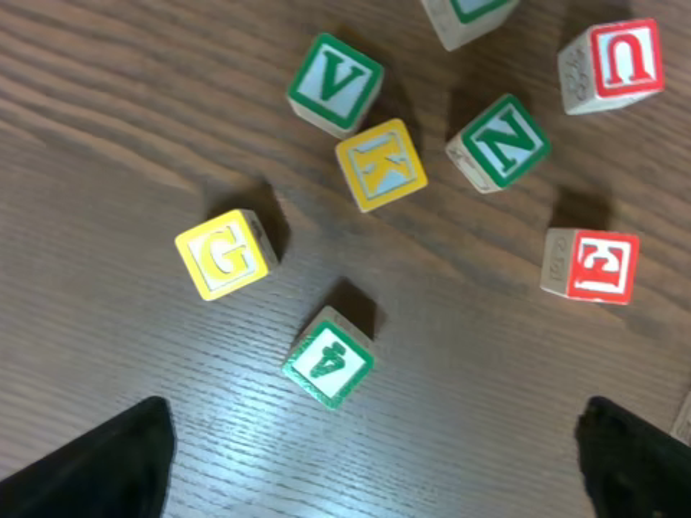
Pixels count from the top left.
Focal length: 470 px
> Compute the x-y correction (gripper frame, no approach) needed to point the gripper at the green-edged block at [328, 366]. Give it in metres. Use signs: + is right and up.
(-0.018, -0.055)
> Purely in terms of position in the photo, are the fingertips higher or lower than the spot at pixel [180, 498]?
higher
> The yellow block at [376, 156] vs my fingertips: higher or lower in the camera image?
higher
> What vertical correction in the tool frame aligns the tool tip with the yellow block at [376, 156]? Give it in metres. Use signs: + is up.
0.026
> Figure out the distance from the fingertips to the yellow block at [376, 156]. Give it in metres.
0.124
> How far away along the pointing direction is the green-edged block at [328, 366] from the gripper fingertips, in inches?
3.4
